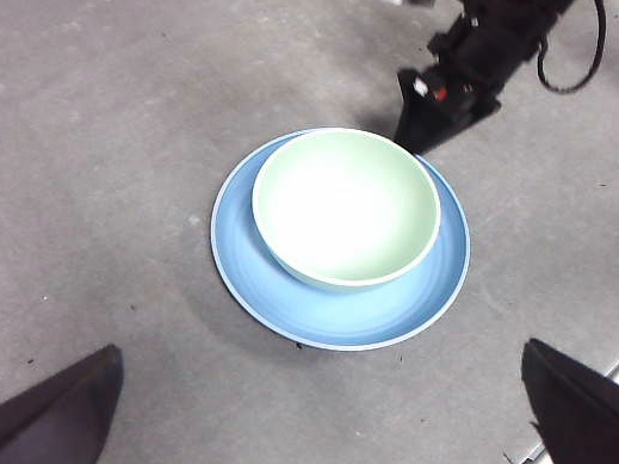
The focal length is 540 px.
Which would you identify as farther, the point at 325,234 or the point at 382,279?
the point at 325,234

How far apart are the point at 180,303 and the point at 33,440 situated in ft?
1.043

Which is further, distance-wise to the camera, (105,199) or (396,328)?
(105,199)

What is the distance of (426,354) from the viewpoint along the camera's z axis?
15.64 inches

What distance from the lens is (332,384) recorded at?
0.382 meters

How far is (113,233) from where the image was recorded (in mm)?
432

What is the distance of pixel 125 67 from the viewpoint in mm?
526

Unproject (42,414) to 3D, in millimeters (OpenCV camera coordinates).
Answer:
(-45, 31, 94)

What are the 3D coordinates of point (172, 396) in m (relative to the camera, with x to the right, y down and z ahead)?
(-0.092, 0.111, 0.370)

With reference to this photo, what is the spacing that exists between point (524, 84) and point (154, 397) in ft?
1.487

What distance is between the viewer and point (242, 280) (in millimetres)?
407

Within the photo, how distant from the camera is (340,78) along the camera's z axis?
0.538m

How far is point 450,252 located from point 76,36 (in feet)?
1.368

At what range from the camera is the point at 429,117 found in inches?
16.91

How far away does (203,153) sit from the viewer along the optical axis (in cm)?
47.9

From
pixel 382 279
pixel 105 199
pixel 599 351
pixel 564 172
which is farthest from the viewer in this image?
pixel 564 172

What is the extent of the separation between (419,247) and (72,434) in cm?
31.9

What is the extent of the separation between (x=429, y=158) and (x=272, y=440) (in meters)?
0.277

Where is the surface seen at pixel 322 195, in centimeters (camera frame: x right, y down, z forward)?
(1.1, -3.0, 43.7)

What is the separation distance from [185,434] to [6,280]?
6.98 inches

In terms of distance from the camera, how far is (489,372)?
39.2 cm

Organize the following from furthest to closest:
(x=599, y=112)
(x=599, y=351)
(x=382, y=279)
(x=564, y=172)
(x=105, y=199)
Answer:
(x=599, y=112)
(x=564, y=172)
(x=105, y=199)
(x=599, y=351)
(x=382, y=279)

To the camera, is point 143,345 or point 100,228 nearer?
point 143,345
